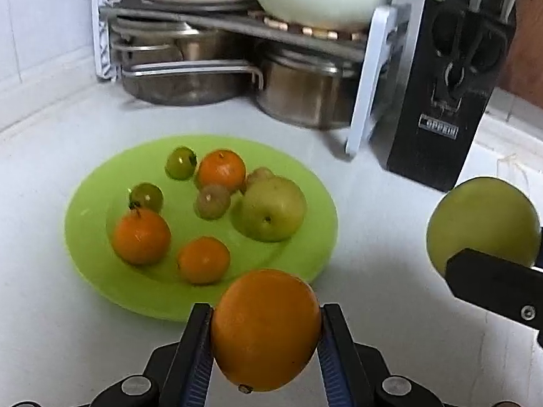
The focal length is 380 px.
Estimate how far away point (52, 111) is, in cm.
45.7
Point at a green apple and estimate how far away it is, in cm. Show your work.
Position in the image: (272, 208)
Opposite edges: (256, 240), (287, 179)
Apparent size = √((287 − 256)² + (240 − 179)²) = 68 px
Actual size ≈ 5.1 cm
Depth = focal length × actual size ÷ apparent size = 380 × 5.1 ÷ 68 = 28.5 cm
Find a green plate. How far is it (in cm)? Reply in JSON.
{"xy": [320, 243], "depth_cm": 28.8}
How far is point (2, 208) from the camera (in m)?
0.307
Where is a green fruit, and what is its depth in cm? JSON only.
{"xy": [483, 224], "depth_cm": 12.6}
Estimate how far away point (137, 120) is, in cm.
44.9
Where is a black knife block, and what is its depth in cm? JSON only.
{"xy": [448, 93], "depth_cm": 33.5}
